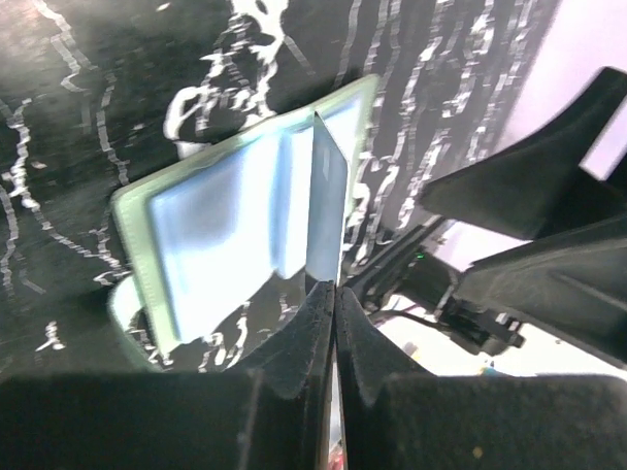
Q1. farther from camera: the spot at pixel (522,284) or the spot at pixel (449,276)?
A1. the spot at pixel (449,276)

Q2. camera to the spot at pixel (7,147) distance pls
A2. The camera is 12.5 cm from the spot at pixel (7,147).

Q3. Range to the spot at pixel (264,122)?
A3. Estimated at 20.3 cm.

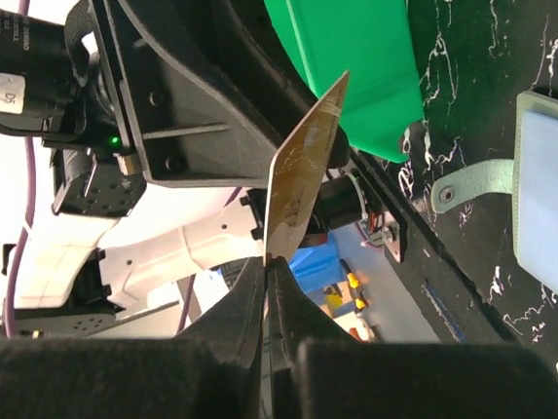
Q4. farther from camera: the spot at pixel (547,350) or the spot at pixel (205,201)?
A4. the spot at pixel (205,201)

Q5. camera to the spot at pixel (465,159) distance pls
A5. The camera is 28.1 cm from the spot at pixel (465,159).

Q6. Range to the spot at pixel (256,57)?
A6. Estimated at 16.8 cm.

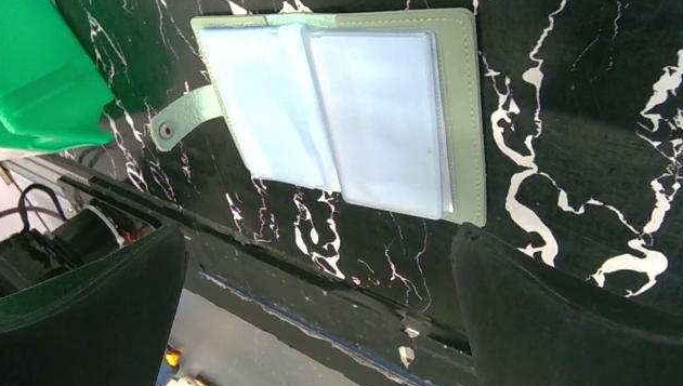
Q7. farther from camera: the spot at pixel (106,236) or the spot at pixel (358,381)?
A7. the spot at pixel (106,236)

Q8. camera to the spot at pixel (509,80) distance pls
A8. The camera is 17.8 cm from the spot at pixel (509,80).

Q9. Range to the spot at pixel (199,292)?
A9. Estimated at 53.0 cm.

